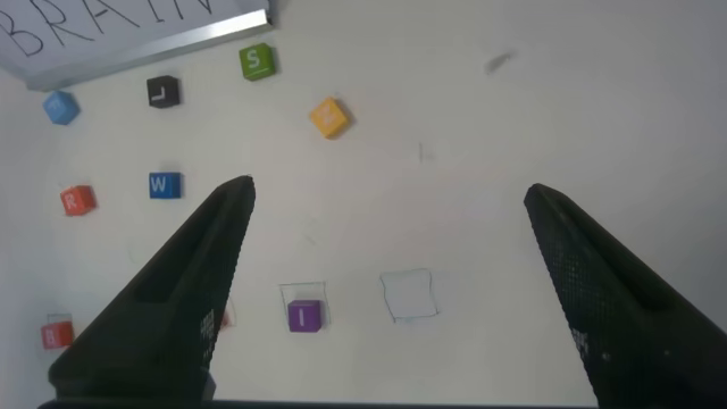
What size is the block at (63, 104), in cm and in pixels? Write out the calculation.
Physical size: about 3.6 cm
Endpoints: (50, 118), (72, 96)
Size in pixels = sqrt((72 - 50)^2 + (118 - 96)^2) = 31 px
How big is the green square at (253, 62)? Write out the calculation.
Physical size: about 3.3 cm
Endpoints: (241, 65), (272, 58)
Size in pixels = sqrt((272 - 241)^2 + (65 - 58)^2) = 32 px
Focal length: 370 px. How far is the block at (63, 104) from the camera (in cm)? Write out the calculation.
Distance from the camera = focal length * physical size / size in pixels = 370 * 3.6 / 31 = 43.0 cm
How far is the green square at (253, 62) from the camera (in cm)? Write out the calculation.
Distance from the camera = focal length * physical size / size in pixels = 370 * 3.3 / 32 = 38.2 cm
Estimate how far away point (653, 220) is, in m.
0.309
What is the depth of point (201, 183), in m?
0.412
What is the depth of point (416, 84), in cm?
35.2
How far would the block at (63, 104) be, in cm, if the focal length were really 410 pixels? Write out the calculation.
Distance from the camera = focal length * physical size / size in pixels = 410 * 3.6 / 31 = 47.6 cm
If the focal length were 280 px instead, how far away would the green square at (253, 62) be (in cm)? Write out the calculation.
Distance from the camera = focal length * physical size / size in pixels = 280 * 3.3 / 32 = 28.9 cm
